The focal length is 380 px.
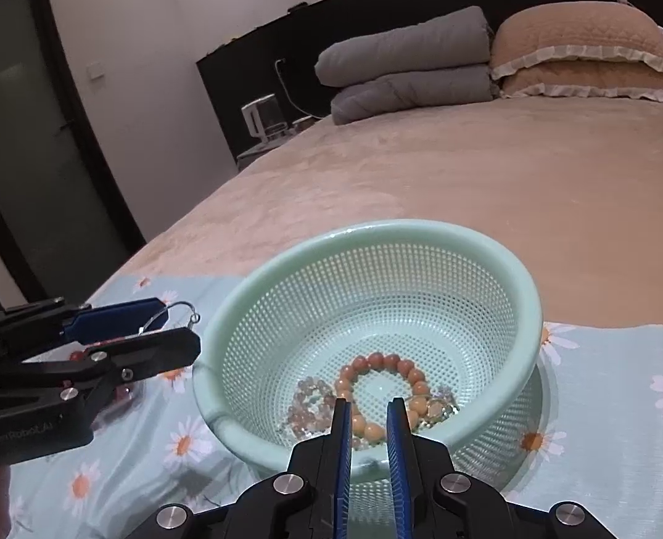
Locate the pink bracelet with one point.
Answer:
[309, 400]

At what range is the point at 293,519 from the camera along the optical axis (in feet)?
0.215

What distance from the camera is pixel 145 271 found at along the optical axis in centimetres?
67.2

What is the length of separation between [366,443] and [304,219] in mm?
400

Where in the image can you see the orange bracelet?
(380, 382)

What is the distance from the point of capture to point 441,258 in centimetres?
27.3

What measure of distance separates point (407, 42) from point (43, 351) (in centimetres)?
130.3

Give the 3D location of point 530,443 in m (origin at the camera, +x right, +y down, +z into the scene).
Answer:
(0.115, 0.098, 0.180)

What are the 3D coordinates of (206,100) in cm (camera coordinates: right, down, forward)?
(-78.8, -107.0, 213.1)

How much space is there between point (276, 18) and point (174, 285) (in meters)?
1.793

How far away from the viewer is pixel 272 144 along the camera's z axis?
170.1cm

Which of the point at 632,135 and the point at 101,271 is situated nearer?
the point at 632,135

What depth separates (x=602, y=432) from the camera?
0.162 m

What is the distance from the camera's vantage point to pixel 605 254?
28.9 cm

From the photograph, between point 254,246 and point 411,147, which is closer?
point 254,246

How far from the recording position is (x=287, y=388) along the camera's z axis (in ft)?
0.909

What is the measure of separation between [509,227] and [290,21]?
5.927ft

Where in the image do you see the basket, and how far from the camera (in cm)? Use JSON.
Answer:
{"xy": [362, 240], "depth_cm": 29.9}

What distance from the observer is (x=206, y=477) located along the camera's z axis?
0.232m

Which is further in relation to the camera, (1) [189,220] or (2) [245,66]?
(2) [245,66]
